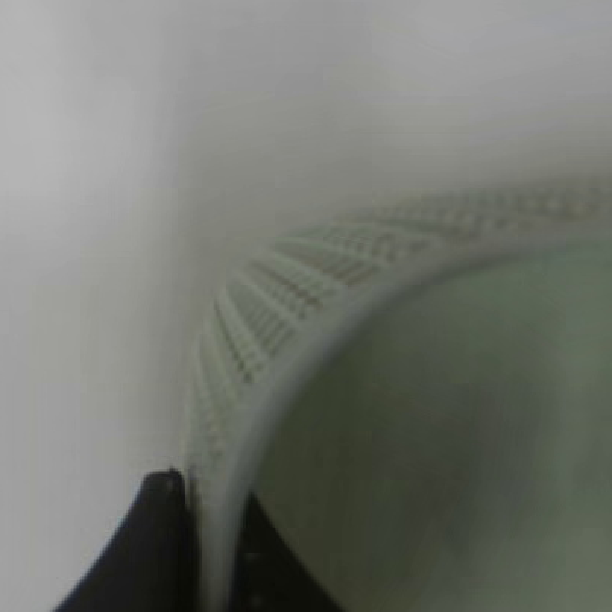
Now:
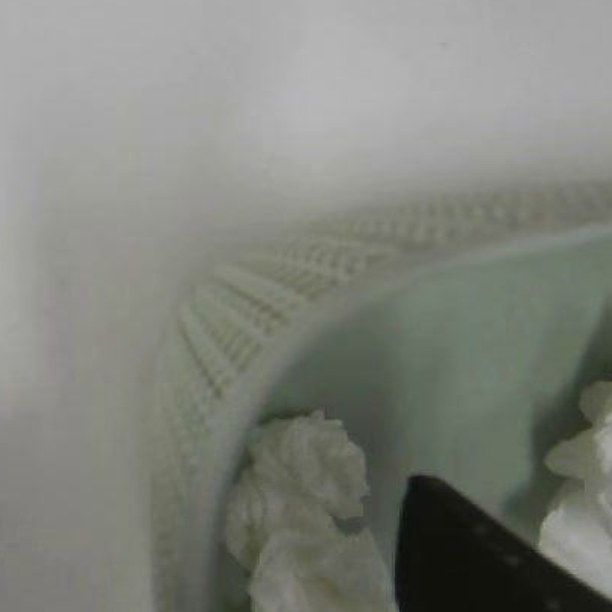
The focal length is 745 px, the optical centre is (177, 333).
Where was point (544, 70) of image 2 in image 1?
out of view
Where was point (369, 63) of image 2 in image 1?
out of view
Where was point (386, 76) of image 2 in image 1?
out of view
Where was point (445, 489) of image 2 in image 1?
on the gripper
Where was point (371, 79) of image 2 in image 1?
out of view
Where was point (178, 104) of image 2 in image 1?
out of view
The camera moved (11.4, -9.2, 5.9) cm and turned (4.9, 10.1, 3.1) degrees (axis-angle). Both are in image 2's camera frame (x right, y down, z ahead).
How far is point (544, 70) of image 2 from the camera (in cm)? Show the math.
In image 1: out of view, so can't triangulate
Depth by eye: about 17.4 cm
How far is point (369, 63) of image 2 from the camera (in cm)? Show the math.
In image 1: out of view, so can't triangulate
Depth by eye: about 16.3 cm
